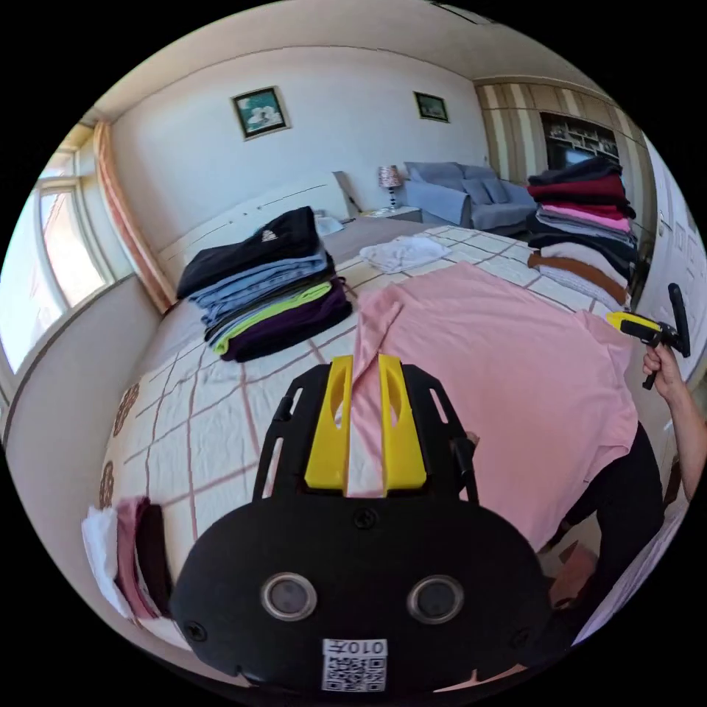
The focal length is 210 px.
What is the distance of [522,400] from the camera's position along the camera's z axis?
0.26 m

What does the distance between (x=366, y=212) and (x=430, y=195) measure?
693 mm

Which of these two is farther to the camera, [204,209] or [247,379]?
[204,209]

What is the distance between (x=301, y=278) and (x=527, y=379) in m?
0.52

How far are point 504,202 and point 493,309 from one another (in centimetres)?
310.0

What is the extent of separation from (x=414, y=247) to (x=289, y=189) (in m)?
1.59

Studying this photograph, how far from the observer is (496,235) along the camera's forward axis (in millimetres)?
764

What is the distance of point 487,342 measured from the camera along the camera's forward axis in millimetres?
355

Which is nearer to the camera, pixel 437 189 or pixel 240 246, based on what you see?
pixel 240 246

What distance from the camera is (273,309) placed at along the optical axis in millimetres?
486

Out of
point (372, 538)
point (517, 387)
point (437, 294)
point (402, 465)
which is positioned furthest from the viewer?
point (437, 294)

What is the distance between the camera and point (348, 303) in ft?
1.81

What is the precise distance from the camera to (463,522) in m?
0.04

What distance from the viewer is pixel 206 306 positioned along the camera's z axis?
0.45 m

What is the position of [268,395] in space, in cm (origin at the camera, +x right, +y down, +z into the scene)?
(-18.5, 7.3, 40.5)

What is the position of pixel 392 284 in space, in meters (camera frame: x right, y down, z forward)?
(0.102, -0.218, 0.570)

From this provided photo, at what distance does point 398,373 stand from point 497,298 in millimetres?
485

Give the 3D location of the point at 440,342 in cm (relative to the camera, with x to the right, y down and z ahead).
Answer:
(16.4, -3.4, 38.4)

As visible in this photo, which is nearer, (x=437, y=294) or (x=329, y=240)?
(x=437, y=294)

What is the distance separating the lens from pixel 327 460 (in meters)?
0.07

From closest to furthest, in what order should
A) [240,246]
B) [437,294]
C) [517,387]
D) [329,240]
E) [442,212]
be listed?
[517,387], [240,246], [437,294], [329,240], [442,212]

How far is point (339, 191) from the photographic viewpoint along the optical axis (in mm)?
1635

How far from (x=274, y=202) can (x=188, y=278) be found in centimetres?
170.6
